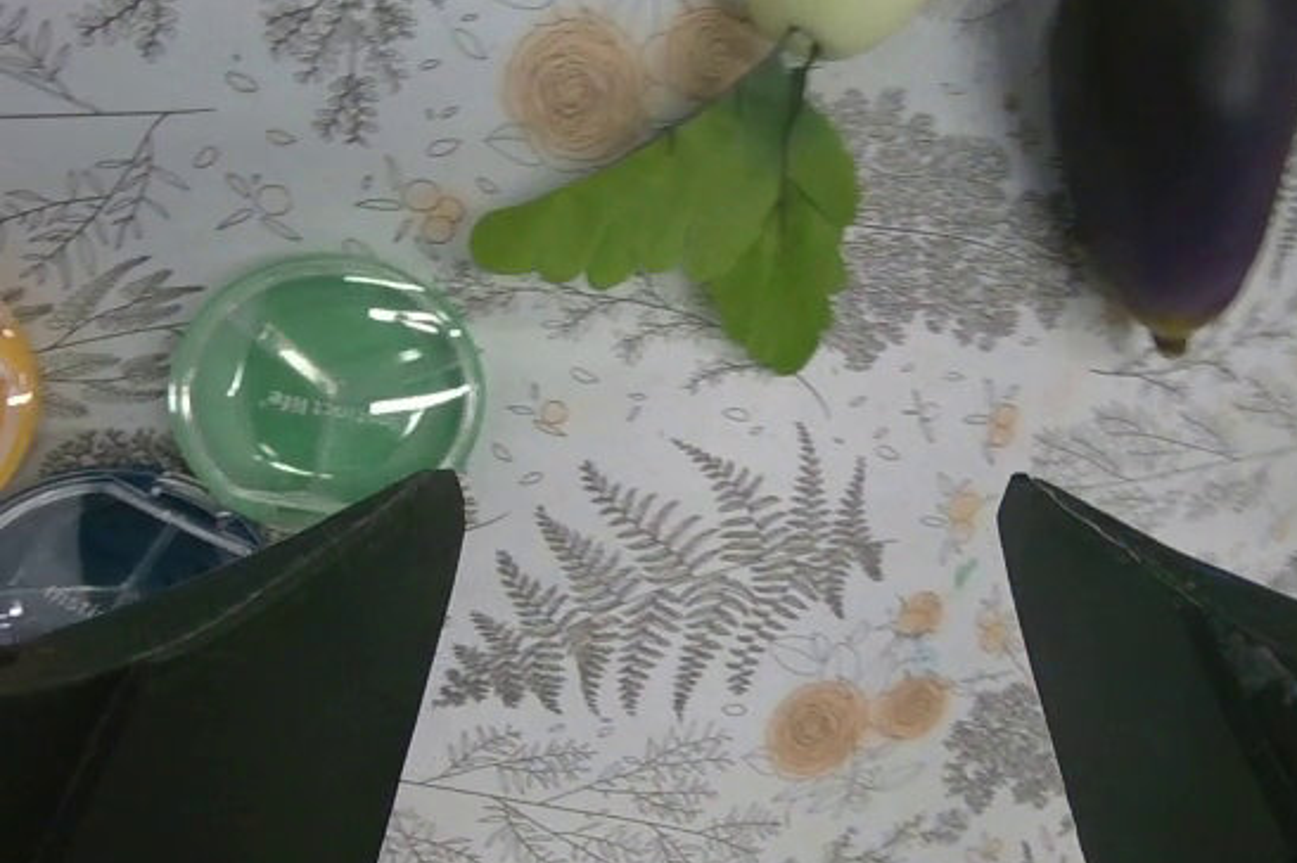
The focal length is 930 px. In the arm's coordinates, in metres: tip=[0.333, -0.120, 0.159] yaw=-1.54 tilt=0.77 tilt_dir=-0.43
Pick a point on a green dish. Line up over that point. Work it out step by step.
Green dish: pixel (323, 378)
Going straight down, the gripper lands at: (552, 356)
Offset right in the picture ≈ -0.062 m
Offset up in the picture ≈ -0.001 m
Picture right, in the arm's axes = (cos(yaw), sin(yaw)) = (cos(-1.54), sin(-1.54)) = (0.031, -1.000)
Picture up, in the arm's axes = (-sin(yaw), cos(yaw)) = (1.000, 0.031)
Move = offset right × picture right + offset up × picture up = -0.062 × (0.031, -1.000) + (-0.001) × (1.000, 0.031) = (-0.003, 0.062) m
Goal = tip + move = (0.333, -0.120) + (-0.003, 0.062) = (0.330, -0.058) m
Distance to move = √((-0.003)² + 0.062²) = 0.062 m
Lined up before moving (within 0.02 m)? 0.062 ≥ 0.02, so no
